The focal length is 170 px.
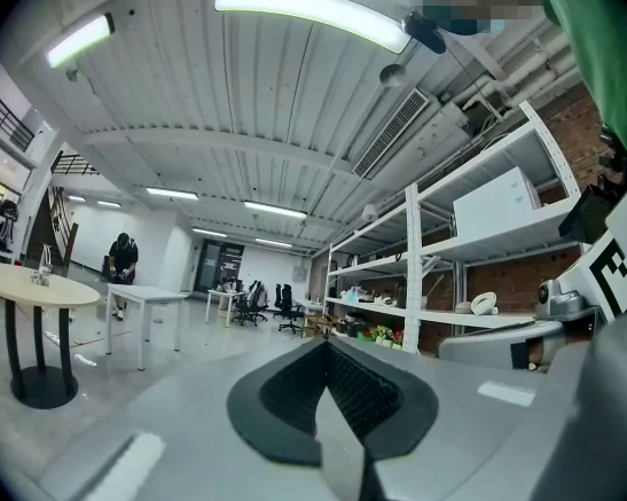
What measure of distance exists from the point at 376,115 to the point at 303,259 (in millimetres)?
5056

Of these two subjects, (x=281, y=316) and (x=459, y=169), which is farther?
(x=281, y=316)

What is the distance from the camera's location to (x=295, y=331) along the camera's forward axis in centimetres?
415.2

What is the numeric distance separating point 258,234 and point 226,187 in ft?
7.831

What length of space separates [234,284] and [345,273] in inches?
142.26

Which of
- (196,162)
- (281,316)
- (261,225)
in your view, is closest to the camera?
(196,162)

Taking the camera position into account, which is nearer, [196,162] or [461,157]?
[461,157]

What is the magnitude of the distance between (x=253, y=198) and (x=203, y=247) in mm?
3235

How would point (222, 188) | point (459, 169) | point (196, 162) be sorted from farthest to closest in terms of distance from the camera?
point (222, 188) > point (196, 162) > point (459, 169)

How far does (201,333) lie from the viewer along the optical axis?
272.0 cm

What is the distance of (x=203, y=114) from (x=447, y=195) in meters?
2.767

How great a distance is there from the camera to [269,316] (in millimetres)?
5803

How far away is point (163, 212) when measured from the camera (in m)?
4.215

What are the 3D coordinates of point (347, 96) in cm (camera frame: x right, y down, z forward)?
(32.4, -153.5, 136.1)

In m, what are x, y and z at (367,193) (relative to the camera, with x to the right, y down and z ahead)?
(0.977, -1.055, 2.974)

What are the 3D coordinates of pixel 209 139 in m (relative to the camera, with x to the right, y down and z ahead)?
(-1.384, -1.462, 1.860)

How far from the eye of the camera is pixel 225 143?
190.4 centimetres

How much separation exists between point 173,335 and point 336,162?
3676mm

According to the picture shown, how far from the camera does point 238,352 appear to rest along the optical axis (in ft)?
7.585

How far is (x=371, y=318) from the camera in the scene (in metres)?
2.369

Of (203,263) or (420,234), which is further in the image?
(203,263)

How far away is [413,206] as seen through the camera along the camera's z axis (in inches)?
47.28

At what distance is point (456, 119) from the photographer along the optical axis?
0.982 meters
